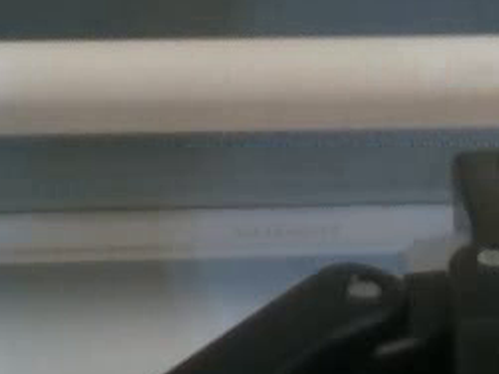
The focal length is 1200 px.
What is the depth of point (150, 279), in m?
0.541
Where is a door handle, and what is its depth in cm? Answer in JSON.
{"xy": [247, 74], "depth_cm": 26.3}
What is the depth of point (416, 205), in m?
0.489
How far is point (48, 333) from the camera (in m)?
0.528
